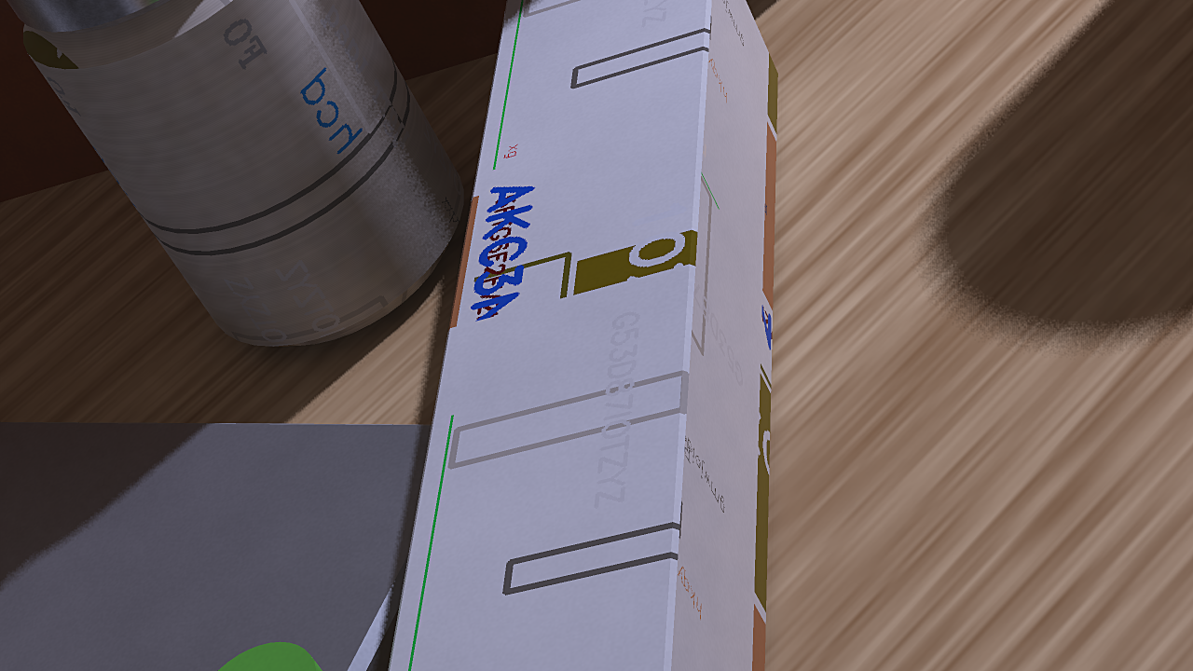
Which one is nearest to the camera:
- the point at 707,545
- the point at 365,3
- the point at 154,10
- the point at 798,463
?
the point at 707,545

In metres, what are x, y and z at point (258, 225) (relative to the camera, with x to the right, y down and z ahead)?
(-0.067, -0.022, 0.448)

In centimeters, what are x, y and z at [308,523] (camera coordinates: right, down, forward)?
(-5.3, 3.4, 41.6)

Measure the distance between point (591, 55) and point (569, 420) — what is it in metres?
0.102

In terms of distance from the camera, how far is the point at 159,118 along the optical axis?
43.2 centimetres

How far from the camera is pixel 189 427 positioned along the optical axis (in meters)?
0.453

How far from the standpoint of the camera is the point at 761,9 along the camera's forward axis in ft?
1.644

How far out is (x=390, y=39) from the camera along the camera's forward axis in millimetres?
533

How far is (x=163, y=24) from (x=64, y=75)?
2.5 centimetres

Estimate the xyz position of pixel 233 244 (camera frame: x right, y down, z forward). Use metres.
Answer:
(-0.072, -0.018, 0.452)

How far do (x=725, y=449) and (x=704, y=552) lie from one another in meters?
0.029

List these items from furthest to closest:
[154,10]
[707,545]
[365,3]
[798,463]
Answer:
1. [365,3]
2. [154,10]
3. [798,463]
4. [707,545]

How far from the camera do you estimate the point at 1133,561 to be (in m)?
0.349

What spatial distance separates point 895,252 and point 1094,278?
0.136ft

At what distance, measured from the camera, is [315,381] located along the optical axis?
46.8 cm

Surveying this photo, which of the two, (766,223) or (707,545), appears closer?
(707,545)

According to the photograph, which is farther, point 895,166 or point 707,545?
point 895,166

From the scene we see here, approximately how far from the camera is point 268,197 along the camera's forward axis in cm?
44.4

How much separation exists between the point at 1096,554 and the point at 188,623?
16.2 centimetres

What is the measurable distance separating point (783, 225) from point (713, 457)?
91 mm

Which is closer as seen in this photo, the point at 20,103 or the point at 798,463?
the point at 798,463

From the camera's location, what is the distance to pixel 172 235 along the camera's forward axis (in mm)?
458

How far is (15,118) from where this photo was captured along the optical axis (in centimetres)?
55.8
